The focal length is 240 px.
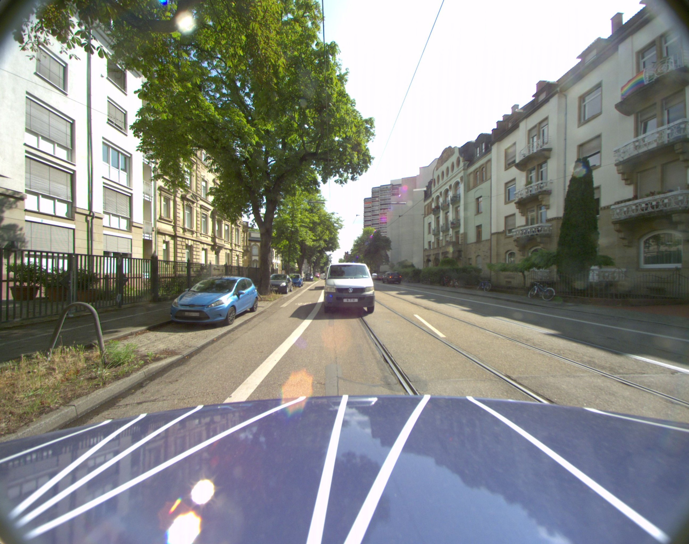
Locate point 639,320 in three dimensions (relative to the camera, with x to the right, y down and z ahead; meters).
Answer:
(10.48, 1.64, 8.62)

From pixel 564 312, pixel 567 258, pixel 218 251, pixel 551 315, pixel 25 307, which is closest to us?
pixel 25 307

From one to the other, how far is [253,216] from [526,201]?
22.6m

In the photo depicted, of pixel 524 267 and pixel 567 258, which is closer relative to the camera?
pixel 567 258

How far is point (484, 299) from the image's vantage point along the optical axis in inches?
614

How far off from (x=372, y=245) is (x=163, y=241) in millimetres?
47440

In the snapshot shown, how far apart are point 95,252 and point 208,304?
43.3 ft

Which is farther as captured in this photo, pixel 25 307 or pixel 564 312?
pixel 564 312

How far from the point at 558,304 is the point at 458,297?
518 cm

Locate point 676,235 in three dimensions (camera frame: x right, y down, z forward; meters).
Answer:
(17.20, -2.04, 12.57)

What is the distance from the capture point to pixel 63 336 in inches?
229

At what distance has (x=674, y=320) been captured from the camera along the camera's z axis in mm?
8377

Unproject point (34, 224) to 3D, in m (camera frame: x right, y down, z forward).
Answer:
(-14.53, -2.37, 11.30)

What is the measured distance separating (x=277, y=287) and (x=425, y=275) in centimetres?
2034

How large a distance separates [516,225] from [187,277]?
28.1 metres

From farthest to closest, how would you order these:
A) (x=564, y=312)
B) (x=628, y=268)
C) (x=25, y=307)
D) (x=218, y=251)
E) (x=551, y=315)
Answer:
(x=218, y=251) > (x=628, y=268) > (x=564, y=312) > (x=551, y=315) > (x=25, y=307)

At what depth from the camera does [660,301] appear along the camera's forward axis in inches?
428

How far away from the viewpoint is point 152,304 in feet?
35.8

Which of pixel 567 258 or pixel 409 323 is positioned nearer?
pixel 409 323

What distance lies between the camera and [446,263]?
28.1 metres

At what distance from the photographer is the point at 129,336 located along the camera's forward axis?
6.03 meters

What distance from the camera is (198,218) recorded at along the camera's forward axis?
987 inches

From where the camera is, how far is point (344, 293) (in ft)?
27.7
